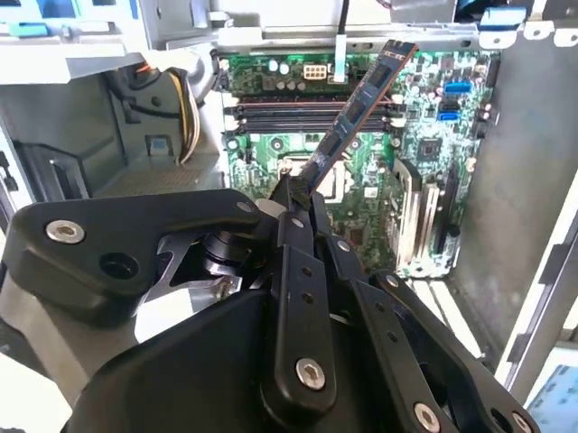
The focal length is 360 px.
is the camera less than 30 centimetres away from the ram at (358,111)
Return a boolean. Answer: True
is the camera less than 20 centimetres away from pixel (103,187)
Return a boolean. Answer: False
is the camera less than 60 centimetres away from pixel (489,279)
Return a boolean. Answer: True
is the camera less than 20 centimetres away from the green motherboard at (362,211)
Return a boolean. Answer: False
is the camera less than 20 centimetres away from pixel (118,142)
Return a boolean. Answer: False
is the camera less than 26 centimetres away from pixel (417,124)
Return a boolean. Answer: False
